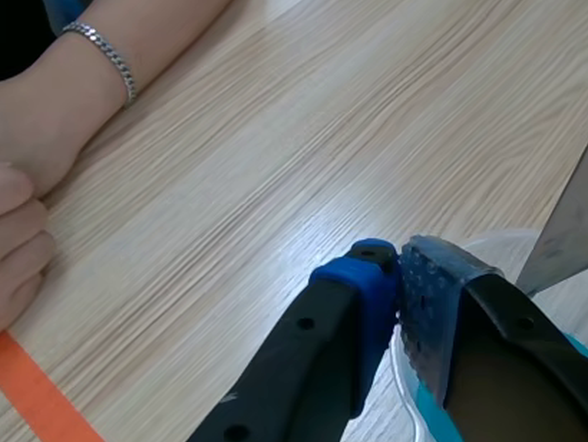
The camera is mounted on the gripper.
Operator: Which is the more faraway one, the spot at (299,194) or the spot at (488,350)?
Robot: It's the spot at (299,194).
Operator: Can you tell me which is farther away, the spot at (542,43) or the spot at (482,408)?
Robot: The more distant is the spot at (542,43).
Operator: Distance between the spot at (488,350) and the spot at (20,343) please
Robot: approx 29.6 centimeters
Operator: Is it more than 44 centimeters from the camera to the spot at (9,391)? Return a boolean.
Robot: false
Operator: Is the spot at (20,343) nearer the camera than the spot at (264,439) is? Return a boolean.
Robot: false
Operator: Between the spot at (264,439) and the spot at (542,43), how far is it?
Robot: Approximately 40.9 centimeters.
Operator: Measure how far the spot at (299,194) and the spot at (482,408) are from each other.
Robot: I get 26.5 centimeters.
